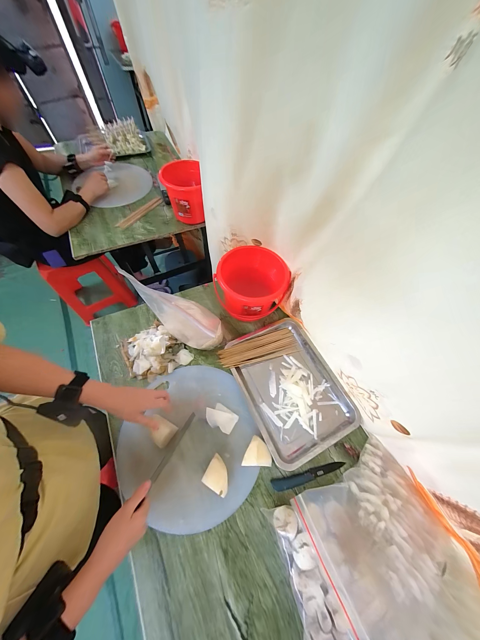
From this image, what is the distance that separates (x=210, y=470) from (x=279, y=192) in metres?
0.627

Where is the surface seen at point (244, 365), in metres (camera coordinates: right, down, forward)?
(0.015, 0.136, 0.618)

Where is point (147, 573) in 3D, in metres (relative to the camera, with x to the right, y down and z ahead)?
(-0.185, 0.505, 0.410)

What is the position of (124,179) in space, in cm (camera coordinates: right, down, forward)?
(-58.5, -71.0, 103.7)

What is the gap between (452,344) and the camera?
1.064 feet

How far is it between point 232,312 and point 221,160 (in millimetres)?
877

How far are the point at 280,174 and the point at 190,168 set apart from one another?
0.615 metres

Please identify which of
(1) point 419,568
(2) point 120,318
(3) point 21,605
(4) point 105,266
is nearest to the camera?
(3) point 21,605

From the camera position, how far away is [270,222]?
0.534 metres

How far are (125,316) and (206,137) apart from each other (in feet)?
2.679

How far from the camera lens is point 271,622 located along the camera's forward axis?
389 mm

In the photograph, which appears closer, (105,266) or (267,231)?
(267,231)

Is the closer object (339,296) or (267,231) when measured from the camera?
(339,296)

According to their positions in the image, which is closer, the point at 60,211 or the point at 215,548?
the point at 215,548

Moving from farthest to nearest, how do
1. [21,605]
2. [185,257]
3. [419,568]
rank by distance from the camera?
[185,257] → [419,568] → [21,605]

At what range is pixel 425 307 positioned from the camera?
0.346 meters

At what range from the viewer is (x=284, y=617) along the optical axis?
0.394m

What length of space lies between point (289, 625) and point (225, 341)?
1.923 ft

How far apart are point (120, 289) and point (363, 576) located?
62.87 inches

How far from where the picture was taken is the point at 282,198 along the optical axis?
463 mm

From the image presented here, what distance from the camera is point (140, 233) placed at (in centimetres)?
86.8

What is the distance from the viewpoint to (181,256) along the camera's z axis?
1584mm

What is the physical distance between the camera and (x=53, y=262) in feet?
3.339
